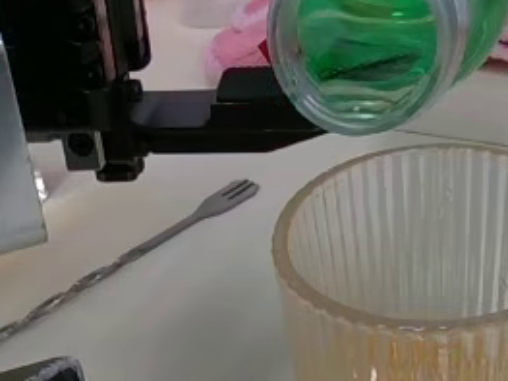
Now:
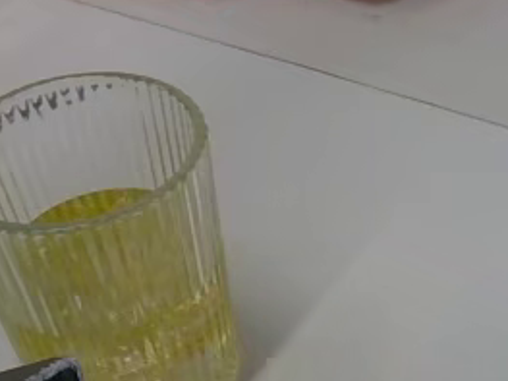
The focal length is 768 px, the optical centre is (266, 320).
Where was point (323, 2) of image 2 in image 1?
[481, 80]
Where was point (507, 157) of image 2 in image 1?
out of view
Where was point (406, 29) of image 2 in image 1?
out of view
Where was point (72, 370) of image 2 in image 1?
on the gripper
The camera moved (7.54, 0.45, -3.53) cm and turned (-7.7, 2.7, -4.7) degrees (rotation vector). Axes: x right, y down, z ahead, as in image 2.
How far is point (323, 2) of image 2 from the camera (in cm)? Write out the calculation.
Match in image 1: (481, 80)
Lens distortion: small
With the camera's turn undone = (481, 80) rotated by (7.7, -2.7, 4.7) degrees = (476, -17)
Parallax in x = 476 - 323 = 153 px
Pixels from centre = 476 - 266 = 210 px
Depth = (focal length * move right - pixels from centre * move ahead) / parallax = (768 * 7.54 - 210 * (-3.53)) / 153 = (5790.72 - (-741.3)) / 153 = 6532.02 / 153 = 42.7 cm
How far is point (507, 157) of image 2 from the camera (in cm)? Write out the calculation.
Match in image 1: out of view, so can't triangulate
Estimated depth ≈ 32.5 cm
